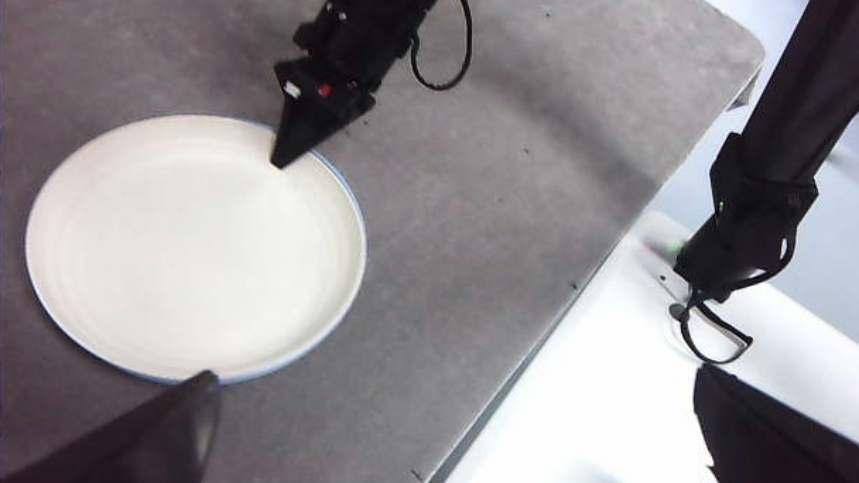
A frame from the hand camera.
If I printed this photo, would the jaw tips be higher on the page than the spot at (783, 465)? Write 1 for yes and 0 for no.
1

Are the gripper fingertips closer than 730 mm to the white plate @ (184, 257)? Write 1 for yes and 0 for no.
1

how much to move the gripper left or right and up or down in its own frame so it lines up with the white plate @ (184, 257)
left 201 mm and down 111 mm

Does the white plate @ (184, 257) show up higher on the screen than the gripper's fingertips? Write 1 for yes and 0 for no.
1

